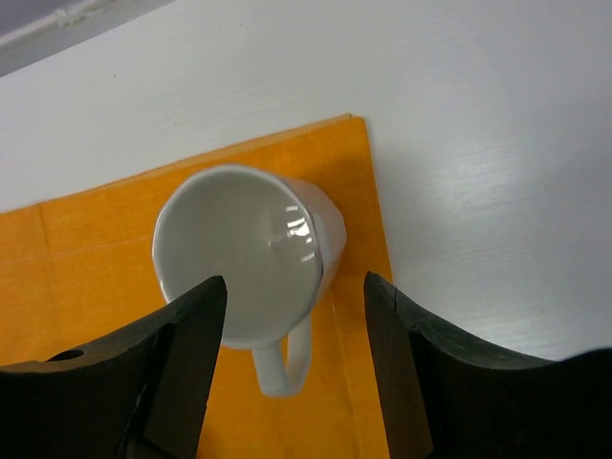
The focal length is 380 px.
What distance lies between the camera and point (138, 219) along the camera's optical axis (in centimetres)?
30.4

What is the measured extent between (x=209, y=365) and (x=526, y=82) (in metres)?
0.243

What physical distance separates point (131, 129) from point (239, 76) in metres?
0.099

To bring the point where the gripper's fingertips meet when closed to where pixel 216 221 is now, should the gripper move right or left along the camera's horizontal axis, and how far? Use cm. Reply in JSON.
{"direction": "left", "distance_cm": 4.1}

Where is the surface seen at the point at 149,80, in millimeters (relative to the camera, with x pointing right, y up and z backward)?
(-123, 118, -292)

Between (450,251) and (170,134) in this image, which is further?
(170,134)

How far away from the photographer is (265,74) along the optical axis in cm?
27.0

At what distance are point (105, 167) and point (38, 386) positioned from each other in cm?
30.3

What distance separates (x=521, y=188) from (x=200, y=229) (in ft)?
0.651

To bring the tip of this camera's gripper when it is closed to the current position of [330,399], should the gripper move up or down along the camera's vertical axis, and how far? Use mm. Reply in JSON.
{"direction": "down", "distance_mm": 105}

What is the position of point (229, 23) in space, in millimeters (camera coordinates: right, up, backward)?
(-57, 152, -273)

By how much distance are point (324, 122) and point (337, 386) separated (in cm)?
19.1

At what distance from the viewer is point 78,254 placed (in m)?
0.320

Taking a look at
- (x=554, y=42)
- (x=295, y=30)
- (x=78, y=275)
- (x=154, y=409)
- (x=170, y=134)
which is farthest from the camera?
(x=78, y=275)

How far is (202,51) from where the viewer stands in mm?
280

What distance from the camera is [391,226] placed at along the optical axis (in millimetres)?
260

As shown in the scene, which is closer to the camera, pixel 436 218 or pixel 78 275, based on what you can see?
pixel 436 218

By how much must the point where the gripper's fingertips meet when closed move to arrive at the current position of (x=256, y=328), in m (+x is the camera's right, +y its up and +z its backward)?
(-0.018, -0.025, -0.025)

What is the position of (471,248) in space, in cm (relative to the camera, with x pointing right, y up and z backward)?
(10.9, -1.0, -25.0)

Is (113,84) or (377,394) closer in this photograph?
(377,394)

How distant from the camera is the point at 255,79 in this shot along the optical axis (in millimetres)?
272

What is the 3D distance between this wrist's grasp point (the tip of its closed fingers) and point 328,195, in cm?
12.6

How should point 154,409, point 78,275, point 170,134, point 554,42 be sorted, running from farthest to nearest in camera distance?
1. point 78,275
2. point 170,134
3. point 554,42
4. point 154,409

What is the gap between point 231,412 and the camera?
0.300 meters

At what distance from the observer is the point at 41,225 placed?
0.327 metres

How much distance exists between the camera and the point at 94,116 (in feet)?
1.007

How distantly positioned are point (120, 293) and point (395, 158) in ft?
0.804
